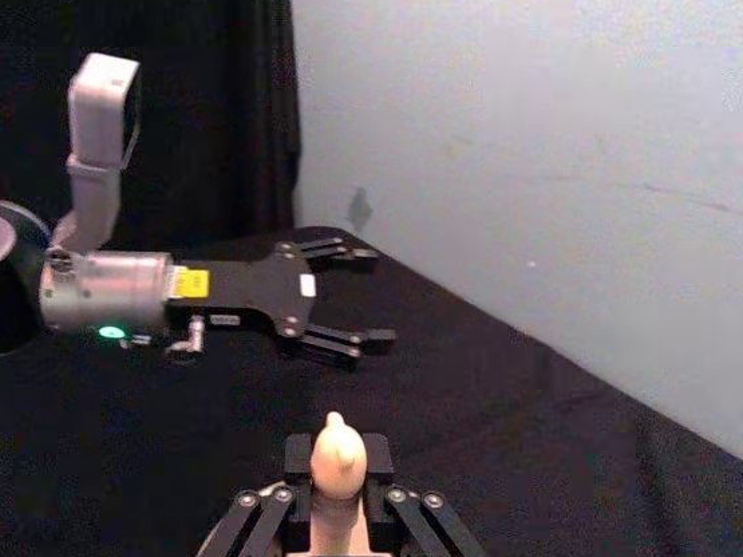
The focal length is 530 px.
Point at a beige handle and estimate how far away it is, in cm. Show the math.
Location: (335, 465)
Opposite edges: (330, 497), (348, 427)
Size in pixels = √((348 - 330)² + (497 - 427)²) = 72 px
True size ≈ 1.9 cm
Distance from the camera = focal length × true size / size in pixels = 530 × 1.9 / 72 = 14.0 cm
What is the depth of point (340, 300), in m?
0.641
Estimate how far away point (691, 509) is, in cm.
34.6
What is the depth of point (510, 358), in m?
0.514
